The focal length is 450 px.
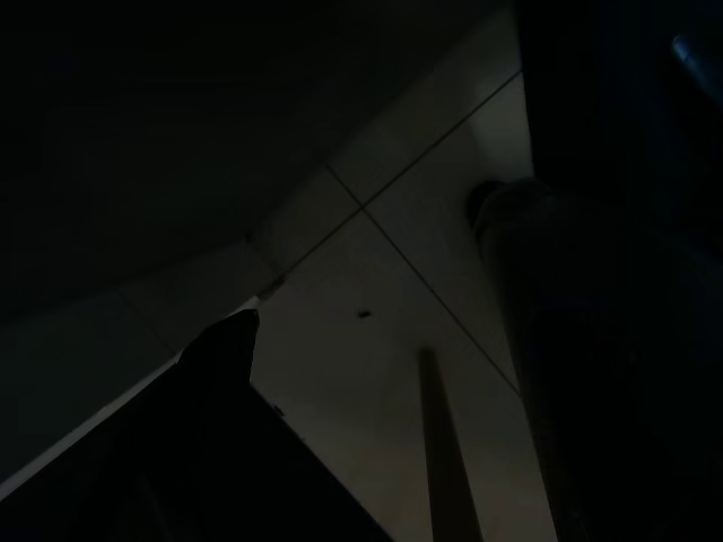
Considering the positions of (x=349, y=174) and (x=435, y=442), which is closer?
(x=435, y=442)

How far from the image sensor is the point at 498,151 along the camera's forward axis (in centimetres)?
55.7

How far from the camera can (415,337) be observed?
25.21 inches

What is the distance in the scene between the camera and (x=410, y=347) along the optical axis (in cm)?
64.4

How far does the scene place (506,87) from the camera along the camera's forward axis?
0.528m

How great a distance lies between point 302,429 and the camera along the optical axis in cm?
69.6

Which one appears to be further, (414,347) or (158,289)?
(414,347)

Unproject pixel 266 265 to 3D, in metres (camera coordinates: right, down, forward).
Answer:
(-0.133, -0.008, 0.630)

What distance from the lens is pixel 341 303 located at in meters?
0.643

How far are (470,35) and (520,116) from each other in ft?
0.360

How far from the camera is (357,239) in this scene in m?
0.619

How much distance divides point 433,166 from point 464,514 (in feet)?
1.299

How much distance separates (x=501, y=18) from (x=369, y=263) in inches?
13.07

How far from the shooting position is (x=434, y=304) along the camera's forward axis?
62.6 centimetres

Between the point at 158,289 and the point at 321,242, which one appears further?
the point at 321,242

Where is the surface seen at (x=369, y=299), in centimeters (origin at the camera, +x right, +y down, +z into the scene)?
(1.1, 3.9, 63.7)

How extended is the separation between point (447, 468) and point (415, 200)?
33.5 cm

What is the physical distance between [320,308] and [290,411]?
0.174 meters

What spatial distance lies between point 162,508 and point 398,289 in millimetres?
566

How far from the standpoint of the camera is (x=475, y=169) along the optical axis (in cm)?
57.0

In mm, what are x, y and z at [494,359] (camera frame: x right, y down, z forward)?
(184, 123, 630)
